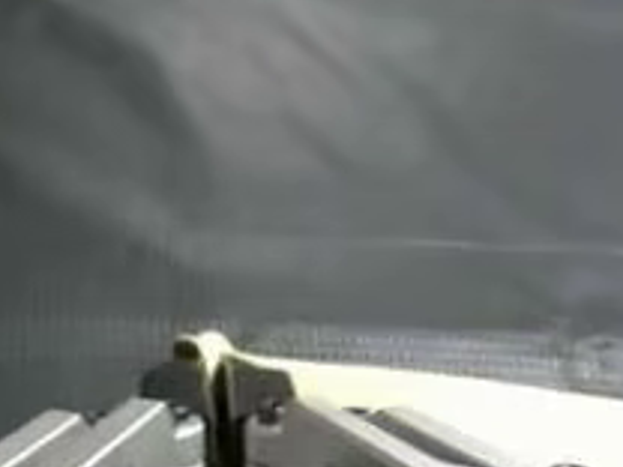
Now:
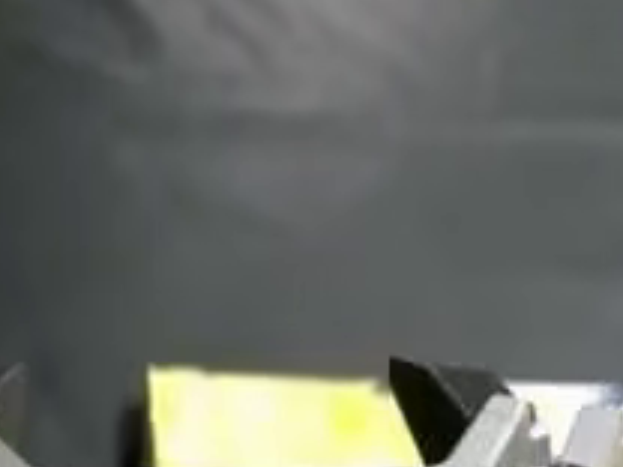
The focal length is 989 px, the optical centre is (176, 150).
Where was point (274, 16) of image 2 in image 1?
[365, 103]
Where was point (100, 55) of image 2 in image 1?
[98, 165]
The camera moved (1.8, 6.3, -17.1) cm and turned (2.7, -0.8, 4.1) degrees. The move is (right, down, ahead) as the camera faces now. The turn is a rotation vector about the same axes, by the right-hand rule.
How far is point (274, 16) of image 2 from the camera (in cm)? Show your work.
Match in image 1: (365, 103)
Lens distortion: small
Without the rotation = (365, 103) rotated by (-2.7, 0.8, -4.1) degrees = (377, 136)
Shift in y = 136 − 16 = 120 px
Pixels from centre = 136 − 150 = -14 px
Depth = (focal length × move down − pixels from centre × move ahead) / shift = (989 × 6.3 − (-14) × (-17.1)) / 120 = (6230.7 − 239.4) / 120 = 5991.3 / 120 = 49.9 cm
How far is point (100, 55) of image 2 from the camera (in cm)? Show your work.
Match in image 1: (98, 165)
Lens distortion: small
Without the rotation = (98, 165) rotated by (-2.7, 0.8, -4.1) degrees = (115, 217)
Shift in y = 217 − 55 = 162 px
Pixels from centre = 217 − 150 = 67 px
Depth = (focal length × move down − pixels from centre × move ahead) / shift = (989 × 6.3 − 67 × (-17.1)) / 162 = (6230.7 − (-1145.7)) / 162 = 7376.4 / 162 = 45.5 cm
